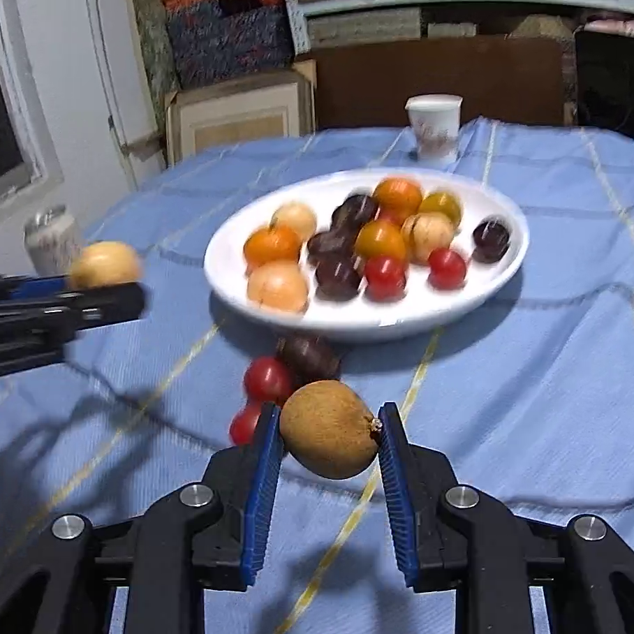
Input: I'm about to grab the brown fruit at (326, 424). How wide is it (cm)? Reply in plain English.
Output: The brown fruit at (326, 424): about 3.0 centimeters.
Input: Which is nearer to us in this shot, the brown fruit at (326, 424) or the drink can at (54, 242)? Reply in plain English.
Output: It looks like the brown fruit is nearer.
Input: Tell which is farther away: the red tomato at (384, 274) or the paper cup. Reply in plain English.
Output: The paper cup is deeper.
